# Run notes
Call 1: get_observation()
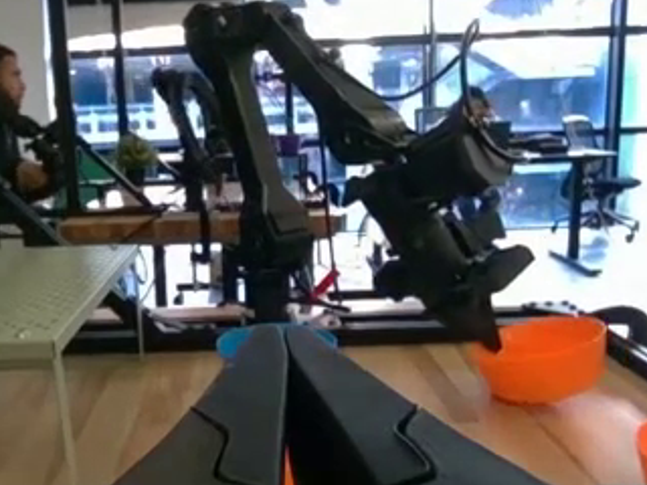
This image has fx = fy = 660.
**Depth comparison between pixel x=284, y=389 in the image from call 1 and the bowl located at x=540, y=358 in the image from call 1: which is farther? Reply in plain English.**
Of pixel x=284, y=389 in the image from call 1 and the bowl located at x=540, y=358 in the image from call 1, the camera is farther from the bowl located at x=540, y=358 in the image from call 1.

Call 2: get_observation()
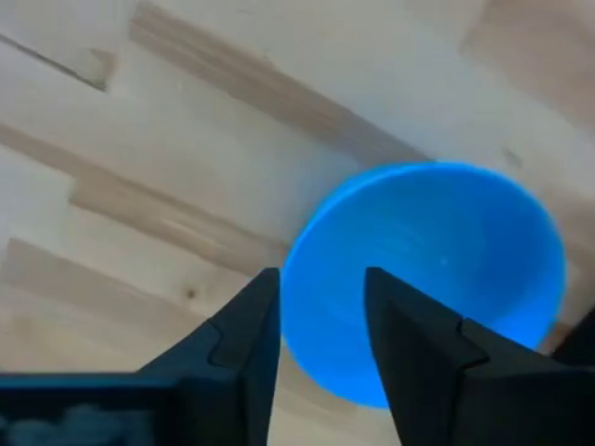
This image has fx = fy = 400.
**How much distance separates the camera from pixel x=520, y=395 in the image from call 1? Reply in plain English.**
Measured from the camera, pixel x=520, y=395 in the image from call 1 is 629 millimeters away.

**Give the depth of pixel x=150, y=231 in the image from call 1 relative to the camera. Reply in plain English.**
Seen from the camera, pixel x=150, y=231 in the image from call 1 lies at a depth of 1736 millimeters.

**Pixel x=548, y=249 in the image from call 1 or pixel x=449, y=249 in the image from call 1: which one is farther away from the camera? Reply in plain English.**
As for pixel x=548, y=249 in the image from call 1 and pixel x=449, y=249 in the image from call 1, the farther away is pixel x=548, y=249 in the image from call 1.

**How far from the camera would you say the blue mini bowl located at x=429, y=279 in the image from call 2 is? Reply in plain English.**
The blue mini bowl located at x=429, y=279 in the image from call 2 lies at roughly 205 millimeters from the camera.

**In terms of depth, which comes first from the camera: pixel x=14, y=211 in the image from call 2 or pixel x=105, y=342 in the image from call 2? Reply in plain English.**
Comparing pixel x=14, y=211 in the image from call 2 with pixel x=105, y=342 in the image from call 2, the nearer to the camera is pixel x=14, y=211 in the image from call 2.

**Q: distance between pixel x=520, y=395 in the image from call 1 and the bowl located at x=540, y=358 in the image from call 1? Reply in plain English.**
The distance of pixel x=520, y=395 in the image from call 1 from the bowl located at x=540, y=358 in the image from call 1 is about 41 millimeters.

